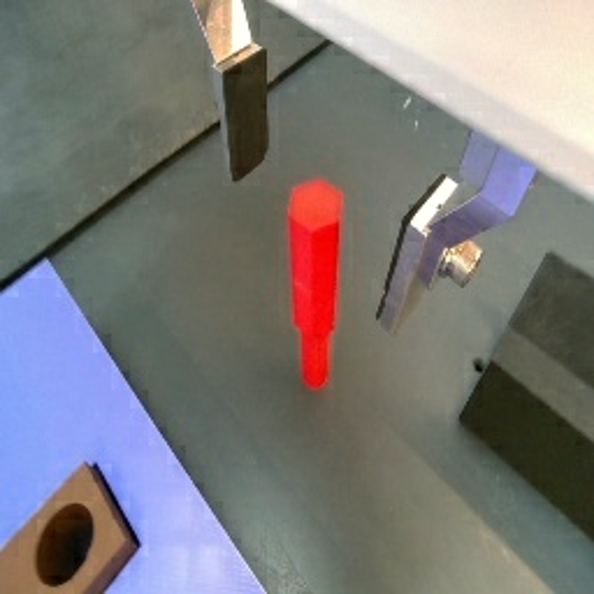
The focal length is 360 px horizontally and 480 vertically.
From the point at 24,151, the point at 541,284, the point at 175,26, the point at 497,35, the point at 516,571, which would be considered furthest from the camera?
the point at 175,26

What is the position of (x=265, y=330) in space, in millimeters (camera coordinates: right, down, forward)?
(-16, 15, 234)

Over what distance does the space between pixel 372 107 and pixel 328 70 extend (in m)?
0.070

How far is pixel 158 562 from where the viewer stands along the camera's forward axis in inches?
4.96

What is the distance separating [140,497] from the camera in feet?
0.448

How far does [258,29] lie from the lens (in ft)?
1.184

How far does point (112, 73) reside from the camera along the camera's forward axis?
291 millimetres

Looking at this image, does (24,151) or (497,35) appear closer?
(497,35)

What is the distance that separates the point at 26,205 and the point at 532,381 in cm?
34.5

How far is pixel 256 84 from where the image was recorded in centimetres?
12.2

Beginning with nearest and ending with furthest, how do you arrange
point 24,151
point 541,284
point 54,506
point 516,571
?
point 54,506
point 516,571
point 541,284
point 24,151

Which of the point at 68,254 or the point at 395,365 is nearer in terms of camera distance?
the point at 395,365

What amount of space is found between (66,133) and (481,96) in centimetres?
30.1

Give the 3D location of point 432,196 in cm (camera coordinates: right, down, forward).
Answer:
(4.3, -2.3, 10.8)

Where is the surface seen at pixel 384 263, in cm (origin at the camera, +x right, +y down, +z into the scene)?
(6.6, -1.9, 25.6)

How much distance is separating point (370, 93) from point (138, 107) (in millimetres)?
218

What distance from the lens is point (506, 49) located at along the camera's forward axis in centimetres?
6.0

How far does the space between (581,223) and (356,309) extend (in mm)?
180

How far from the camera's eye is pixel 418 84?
71mm

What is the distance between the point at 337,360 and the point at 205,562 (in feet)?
0.393

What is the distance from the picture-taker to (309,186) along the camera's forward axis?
0.475 feet

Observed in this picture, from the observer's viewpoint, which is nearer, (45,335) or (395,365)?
(45,335)

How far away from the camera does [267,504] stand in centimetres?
18.4
